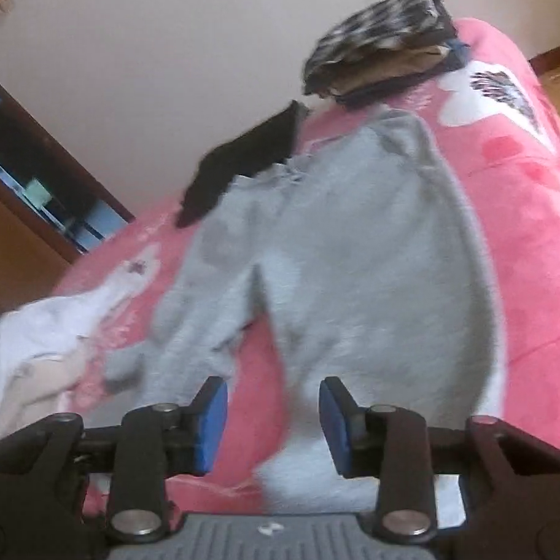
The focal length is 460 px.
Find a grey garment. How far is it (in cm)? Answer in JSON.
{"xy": [355, 243], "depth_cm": 47.1}
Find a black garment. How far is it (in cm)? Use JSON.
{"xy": [270, 143], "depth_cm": 85.2}
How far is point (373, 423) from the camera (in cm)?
9.9
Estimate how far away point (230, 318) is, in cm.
50.6
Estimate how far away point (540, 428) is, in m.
0.24
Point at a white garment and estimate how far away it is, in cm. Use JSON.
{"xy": [52, 326], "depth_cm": 82.9}
